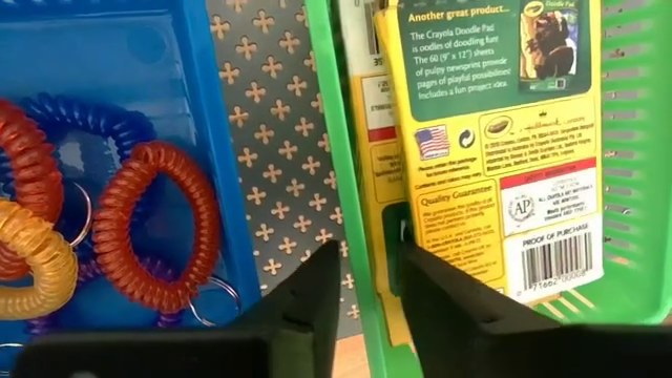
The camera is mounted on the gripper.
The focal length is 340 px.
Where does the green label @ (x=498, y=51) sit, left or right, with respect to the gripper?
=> right
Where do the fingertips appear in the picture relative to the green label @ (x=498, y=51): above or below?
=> below
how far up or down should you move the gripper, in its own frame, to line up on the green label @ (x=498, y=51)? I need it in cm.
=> up 6.0
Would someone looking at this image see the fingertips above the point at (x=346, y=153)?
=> no
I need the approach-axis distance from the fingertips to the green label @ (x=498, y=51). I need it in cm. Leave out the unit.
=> 0.7
